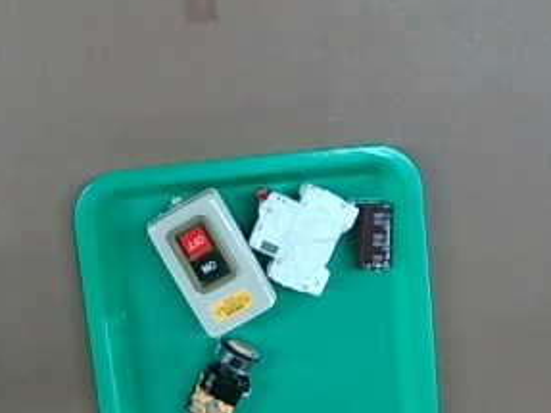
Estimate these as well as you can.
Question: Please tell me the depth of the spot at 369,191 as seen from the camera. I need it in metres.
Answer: 0.582 metres.

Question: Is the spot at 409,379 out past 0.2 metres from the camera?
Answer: Yes.

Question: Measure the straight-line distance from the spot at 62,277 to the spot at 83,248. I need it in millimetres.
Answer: 43 millimetres.

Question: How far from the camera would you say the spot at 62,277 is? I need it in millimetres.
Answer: 582 millimetres.

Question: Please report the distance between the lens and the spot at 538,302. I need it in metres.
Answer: 0.612 metres.

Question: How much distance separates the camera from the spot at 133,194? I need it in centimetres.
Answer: 56.9 centimetres.

